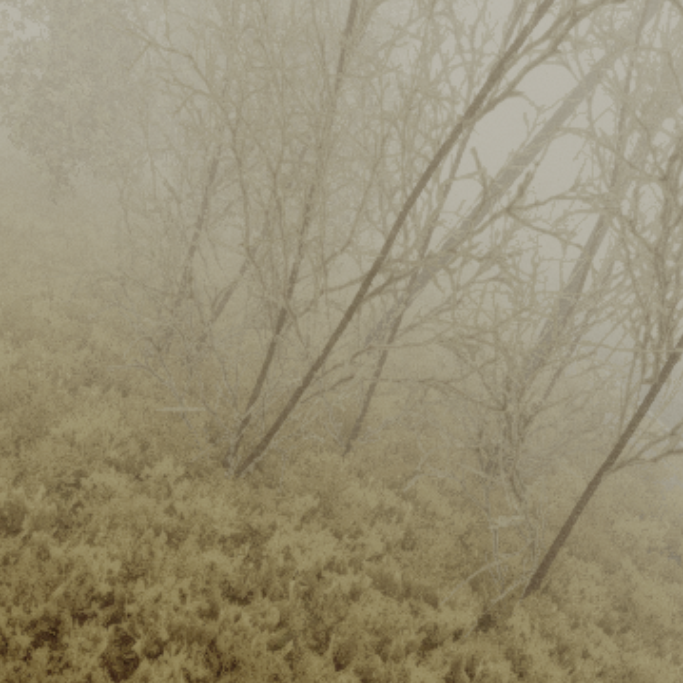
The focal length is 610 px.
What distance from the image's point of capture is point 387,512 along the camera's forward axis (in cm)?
801

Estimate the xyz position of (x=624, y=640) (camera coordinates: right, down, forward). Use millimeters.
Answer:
(3419, 3609, 7043)

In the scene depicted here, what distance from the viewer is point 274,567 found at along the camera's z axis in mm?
6051

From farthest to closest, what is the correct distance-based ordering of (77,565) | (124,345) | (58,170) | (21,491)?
(58,170), (124,345), (21,491), (77,565)

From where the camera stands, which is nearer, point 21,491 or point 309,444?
point 21,491

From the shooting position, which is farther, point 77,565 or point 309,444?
point 309,444

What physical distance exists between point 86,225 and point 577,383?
12.1 meters

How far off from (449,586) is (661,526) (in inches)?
186

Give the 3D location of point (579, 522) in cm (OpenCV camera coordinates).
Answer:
(353, 270, 876)

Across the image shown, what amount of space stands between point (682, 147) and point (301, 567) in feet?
16.6

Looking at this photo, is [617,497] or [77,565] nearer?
[77,565]

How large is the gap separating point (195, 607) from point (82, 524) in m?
1.54

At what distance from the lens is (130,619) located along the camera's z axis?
5124 mm

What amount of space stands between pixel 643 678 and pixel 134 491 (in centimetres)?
579

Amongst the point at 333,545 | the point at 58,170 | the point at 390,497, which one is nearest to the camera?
the point at 333,545

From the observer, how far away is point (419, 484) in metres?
8.06

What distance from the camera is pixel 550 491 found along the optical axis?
9.57 metres

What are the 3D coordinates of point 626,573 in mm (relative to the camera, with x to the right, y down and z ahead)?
(4114, 3358, 8456)

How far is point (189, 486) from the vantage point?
252 inches

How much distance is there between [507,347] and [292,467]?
11.8ft

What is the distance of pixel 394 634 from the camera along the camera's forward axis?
5.79 meters

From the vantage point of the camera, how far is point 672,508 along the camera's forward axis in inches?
409

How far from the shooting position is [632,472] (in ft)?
38.8
